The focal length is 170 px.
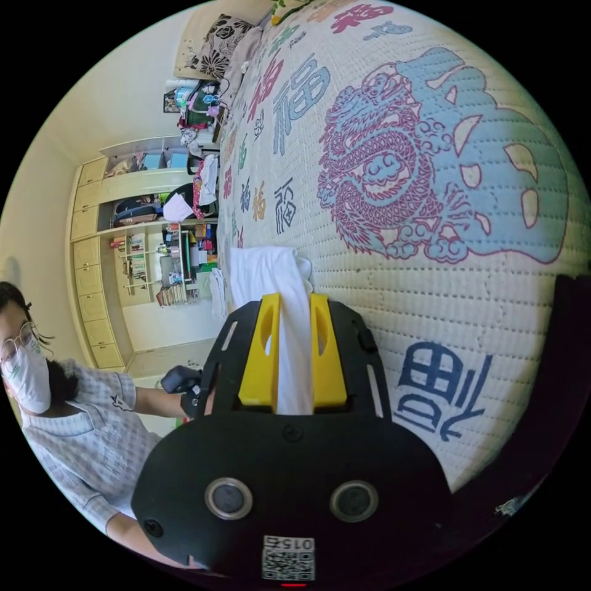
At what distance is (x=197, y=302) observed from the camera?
2.846 meters

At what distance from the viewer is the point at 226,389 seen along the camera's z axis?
62 mm

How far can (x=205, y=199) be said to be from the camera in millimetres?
1215

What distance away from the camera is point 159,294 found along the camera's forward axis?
7.125ft

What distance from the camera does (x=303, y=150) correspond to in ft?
0.478

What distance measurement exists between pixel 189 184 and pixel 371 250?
2.248m

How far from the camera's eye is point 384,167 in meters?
0.084

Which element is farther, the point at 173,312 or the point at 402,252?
the point at 173,312

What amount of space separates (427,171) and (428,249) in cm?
4.5

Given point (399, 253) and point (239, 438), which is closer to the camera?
point (239, 438)

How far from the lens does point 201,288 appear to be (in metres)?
2.446

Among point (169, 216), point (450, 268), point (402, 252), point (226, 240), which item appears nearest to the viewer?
point (450, 268)

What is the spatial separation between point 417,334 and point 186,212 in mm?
2120

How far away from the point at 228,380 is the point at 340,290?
0.347ft

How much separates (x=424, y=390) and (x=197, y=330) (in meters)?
3.568

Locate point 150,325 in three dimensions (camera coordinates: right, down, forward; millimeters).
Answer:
(-2724, 461, 2546)

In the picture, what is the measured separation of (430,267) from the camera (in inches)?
3.00

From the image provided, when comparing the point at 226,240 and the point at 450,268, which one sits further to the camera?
the point at 226,240

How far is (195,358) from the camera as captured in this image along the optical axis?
8.481ft

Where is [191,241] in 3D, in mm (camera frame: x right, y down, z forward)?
(-1640, -927, 2342)

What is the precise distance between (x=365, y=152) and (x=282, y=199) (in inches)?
5.14

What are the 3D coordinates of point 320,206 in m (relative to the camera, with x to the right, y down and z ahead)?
(0.021, -0.084, 0.142)

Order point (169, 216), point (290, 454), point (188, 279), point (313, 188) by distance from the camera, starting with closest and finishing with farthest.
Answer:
point (290, 454), point (313, 188), point (169, 216), point (188, 279)
